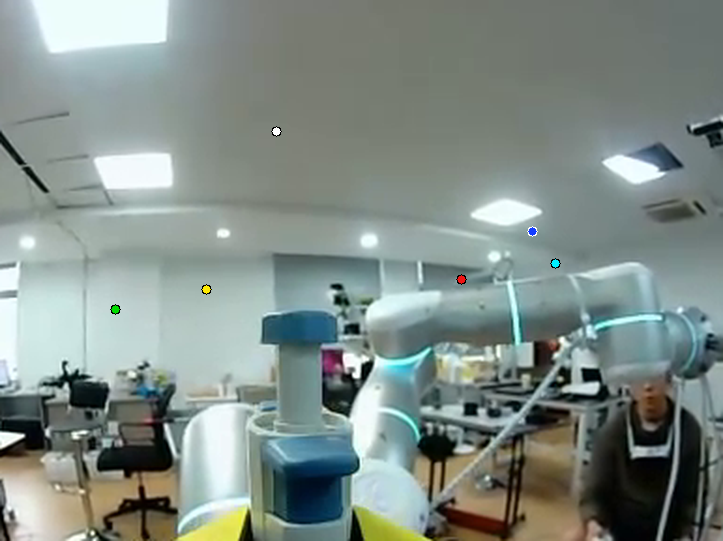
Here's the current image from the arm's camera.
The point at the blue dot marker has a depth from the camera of 5.03 m.
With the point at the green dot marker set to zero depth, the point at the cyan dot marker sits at 1.81 m.
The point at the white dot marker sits 2.64 m from the camera.
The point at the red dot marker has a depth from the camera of 6.38 m.
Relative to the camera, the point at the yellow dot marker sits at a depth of 4.93 m.
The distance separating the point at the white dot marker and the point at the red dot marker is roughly 4.47 m.
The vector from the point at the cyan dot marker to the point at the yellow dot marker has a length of 5.42 m.
